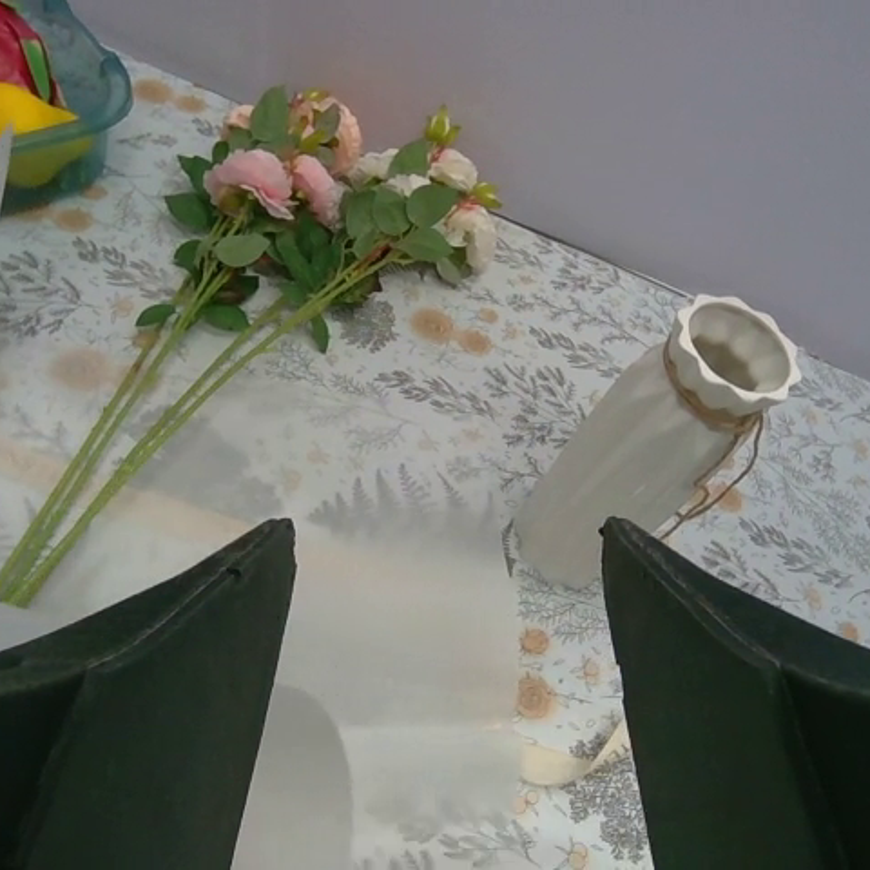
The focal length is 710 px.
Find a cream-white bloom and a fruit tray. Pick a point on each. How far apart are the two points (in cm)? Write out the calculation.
Cream-white bloom: at (454, 167), depth ≈ 67.2 cm
Fruit tray: at (91, 73), depth ≈ 60.6 cm
Difference across the image ≈ 31.7 cm
Depth difference = 67.2 - 60.6 = 6.6 cm
Distance = sqrt(difference across the image^2 + depth difference^2) = sqrt(31.7^2 + 6.6^2) = 32.4 cm
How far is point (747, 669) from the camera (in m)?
0.08
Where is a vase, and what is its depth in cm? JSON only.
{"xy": [642, 457], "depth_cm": 39.6}
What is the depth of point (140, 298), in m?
0.58
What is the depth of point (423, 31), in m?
0.65
